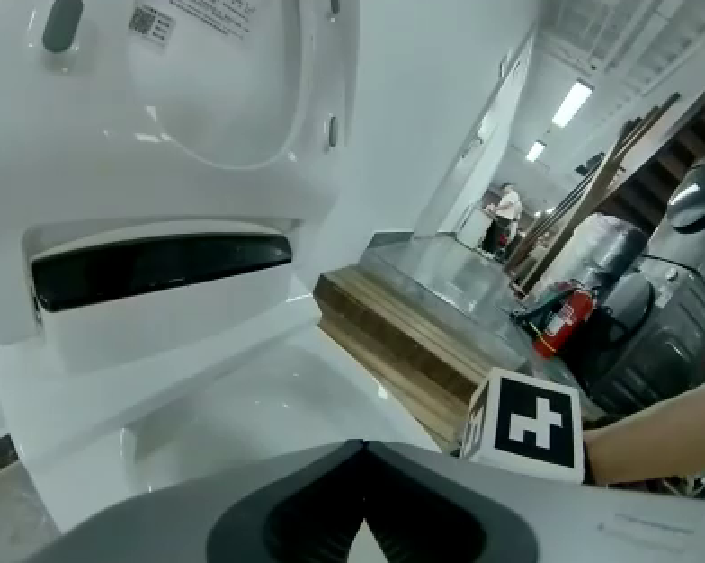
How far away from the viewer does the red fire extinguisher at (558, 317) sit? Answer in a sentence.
The camera sees the red fire extinguisher at (558, 317) at a depth of 1.219 metres.
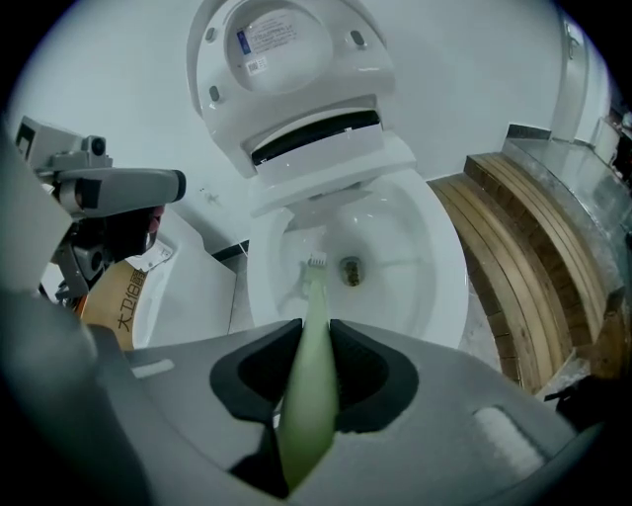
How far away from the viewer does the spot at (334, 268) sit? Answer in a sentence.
The camera sees the spot at (334, 268) at a depth of 0.457 metres.
